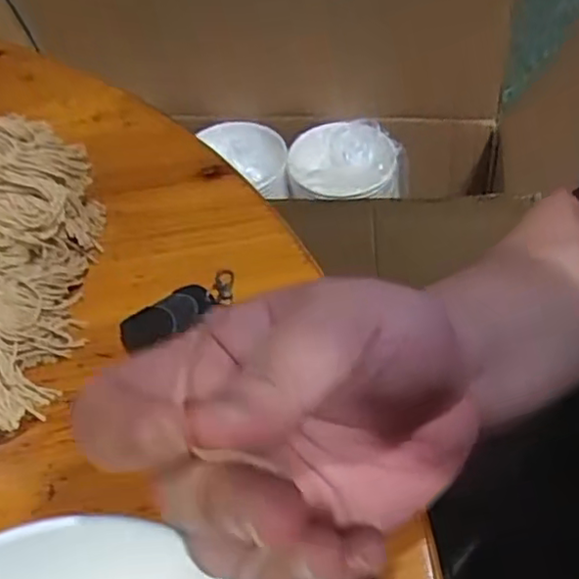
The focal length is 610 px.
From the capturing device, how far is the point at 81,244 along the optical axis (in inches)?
18.92

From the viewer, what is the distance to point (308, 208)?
61.1 cm

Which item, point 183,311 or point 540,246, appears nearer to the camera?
point 540,246

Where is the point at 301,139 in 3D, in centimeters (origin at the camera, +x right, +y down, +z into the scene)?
(3.4, -21.2, 102.9)

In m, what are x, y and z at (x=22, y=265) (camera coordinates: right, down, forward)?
(-0.166, -0.007, 0.460)

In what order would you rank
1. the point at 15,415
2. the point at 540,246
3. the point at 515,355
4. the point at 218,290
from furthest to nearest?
the point at 218,290 > the point at 15,415 > the point at 540,246 > the point at 515,355

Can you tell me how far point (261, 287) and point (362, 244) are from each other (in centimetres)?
19.0

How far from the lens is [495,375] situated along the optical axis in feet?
0.783

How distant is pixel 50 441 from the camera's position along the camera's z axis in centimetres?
40.1

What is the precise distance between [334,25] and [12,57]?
1.707 ft

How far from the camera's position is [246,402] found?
0.162 m

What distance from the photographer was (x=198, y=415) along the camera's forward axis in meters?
0.153

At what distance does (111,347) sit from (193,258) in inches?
3.46

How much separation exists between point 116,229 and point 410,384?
14.26 inches

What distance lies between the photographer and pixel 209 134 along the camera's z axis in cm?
105.3

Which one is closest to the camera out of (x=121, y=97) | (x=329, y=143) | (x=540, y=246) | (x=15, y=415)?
(x=540, y=246)

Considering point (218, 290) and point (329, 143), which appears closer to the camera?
point (218, 290)

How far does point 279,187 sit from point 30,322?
0.596 metres

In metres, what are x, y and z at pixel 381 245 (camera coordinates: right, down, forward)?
(0.093, -0.036, 0.600)

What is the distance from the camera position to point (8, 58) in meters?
0.658

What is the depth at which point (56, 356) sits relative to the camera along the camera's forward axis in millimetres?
437

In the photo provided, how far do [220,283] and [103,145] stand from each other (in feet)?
0.589

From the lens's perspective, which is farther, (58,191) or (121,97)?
(121,97)
